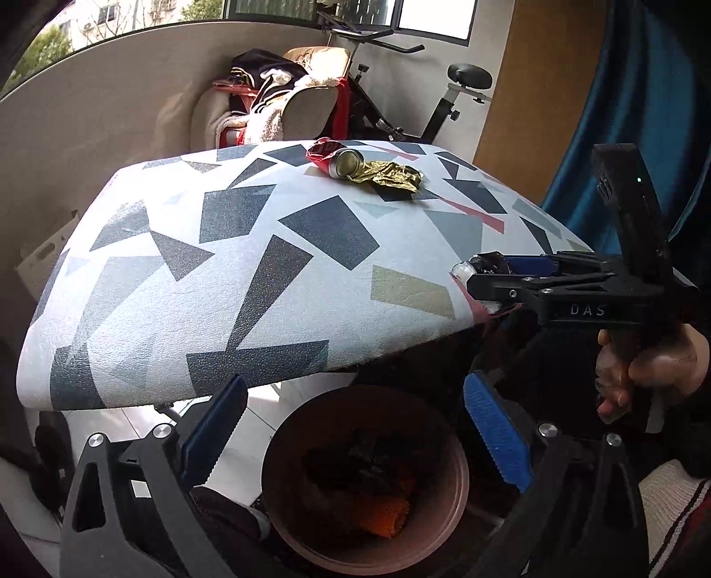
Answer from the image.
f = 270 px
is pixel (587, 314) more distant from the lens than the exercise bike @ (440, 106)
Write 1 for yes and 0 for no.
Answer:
0
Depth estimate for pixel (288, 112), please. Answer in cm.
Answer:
76.4 cm
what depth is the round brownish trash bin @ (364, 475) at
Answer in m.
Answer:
0.394 m
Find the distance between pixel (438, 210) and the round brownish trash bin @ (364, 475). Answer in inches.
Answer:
18.0 in
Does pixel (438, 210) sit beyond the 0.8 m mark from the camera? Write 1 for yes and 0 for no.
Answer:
0
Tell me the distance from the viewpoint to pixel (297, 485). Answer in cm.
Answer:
35.1 cm
